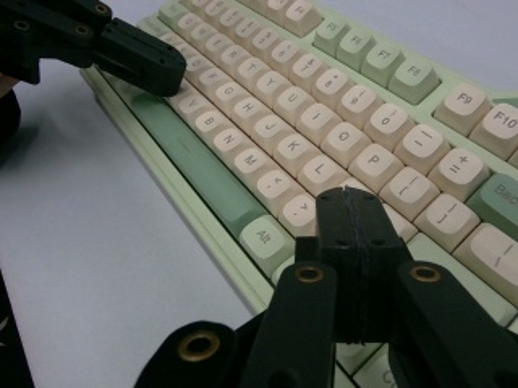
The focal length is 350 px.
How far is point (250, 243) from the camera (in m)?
0.143
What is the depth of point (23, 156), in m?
0.238
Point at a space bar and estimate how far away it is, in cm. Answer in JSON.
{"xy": [237, 207], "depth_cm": 15.3}
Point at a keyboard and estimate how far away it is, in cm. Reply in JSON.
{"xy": [313, 109], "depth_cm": 17.1}
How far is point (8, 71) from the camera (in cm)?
18.0
